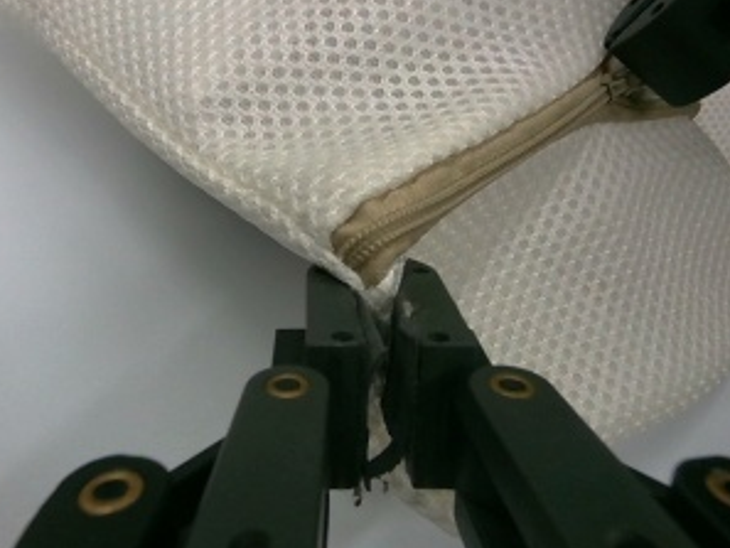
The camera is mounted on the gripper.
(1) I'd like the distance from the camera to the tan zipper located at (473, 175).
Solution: 12.5 centimeters.
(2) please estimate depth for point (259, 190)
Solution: 10.1 centimeters.
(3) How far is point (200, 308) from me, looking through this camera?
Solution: 16.5 centimeters.
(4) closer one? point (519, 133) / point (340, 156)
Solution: Point (340, 156).
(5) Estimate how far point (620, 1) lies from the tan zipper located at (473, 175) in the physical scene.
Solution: 7.7 centimeters.
